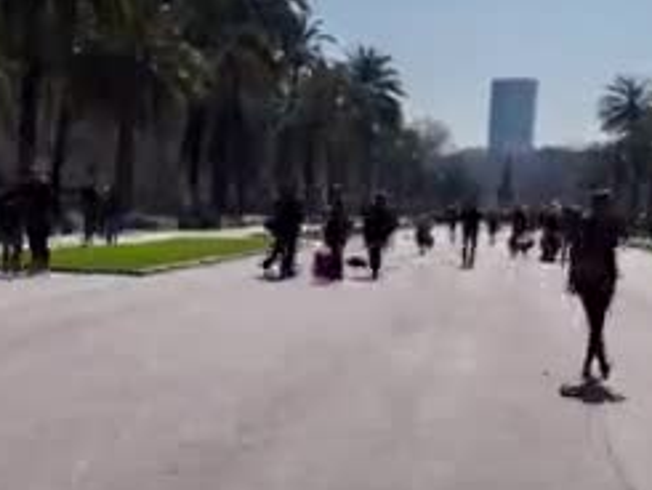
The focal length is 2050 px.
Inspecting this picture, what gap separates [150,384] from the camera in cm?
1539

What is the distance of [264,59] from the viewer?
250 feet

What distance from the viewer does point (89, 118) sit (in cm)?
6657

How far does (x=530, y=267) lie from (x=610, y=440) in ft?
123

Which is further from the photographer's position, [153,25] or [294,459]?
[153,25]

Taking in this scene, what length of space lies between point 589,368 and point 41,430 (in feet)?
21.2

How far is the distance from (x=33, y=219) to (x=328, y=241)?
5.93 meters

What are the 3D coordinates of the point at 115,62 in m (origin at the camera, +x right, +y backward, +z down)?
(-6.45, -62.95, -5.59)

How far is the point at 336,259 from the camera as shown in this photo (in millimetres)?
36425

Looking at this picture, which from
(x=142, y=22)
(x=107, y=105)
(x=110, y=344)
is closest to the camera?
(x=110, y=344)

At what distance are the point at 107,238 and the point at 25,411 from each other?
129 feet

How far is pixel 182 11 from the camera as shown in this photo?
7318cm

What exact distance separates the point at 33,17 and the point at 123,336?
94.2 feet

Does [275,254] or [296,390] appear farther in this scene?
[275,254]

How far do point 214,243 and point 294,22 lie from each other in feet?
89.8

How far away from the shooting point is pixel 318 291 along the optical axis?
1257 inches

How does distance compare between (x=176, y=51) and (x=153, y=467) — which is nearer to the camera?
(x=153, y=467)

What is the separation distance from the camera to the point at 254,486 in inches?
407

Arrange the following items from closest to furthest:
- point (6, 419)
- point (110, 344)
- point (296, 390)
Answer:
point (6, 419), point (296, 390), point (110, 344)

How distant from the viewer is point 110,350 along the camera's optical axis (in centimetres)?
1857

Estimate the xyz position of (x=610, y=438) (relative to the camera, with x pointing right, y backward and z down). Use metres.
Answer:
(1.81, -13.10, 1.23)

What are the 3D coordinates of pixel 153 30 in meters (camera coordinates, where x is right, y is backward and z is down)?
(-5.19, -61.57, -6.43)

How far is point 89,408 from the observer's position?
13.6 metres
